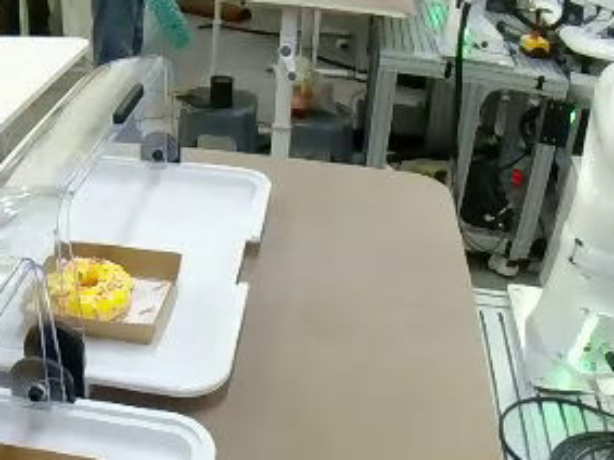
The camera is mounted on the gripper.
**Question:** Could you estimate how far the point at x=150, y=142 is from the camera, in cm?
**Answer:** 103.2 cm

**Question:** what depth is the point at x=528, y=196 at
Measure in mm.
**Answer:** 2635 mm

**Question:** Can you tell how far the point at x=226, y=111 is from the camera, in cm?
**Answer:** 277.3 cm

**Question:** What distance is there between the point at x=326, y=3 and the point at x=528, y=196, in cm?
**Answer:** 95.1 cm

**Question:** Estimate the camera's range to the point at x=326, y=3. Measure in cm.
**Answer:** 226.7 cm

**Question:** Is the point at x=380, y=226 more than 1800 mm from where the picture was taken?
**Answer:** no

